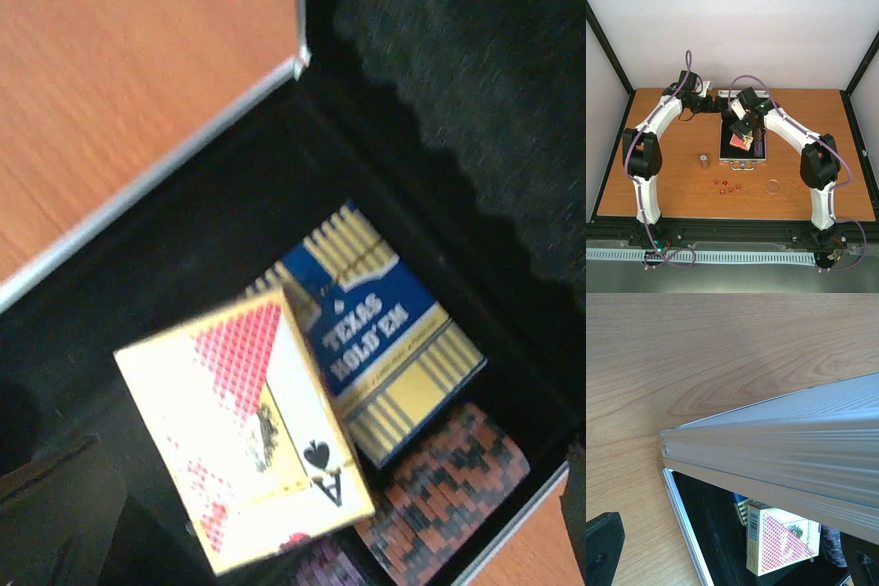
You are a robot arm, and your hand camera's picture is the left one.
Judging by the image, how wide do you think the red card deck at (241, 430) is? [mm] 62 mm
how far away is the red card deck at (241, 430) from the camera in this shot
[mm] 167 mm
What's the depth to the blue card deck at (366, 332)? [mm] 198 mm
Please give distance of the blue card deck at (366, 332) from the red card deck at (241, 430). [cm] 6.4 cm
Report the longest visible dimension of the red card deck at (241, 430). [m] 0.089 m
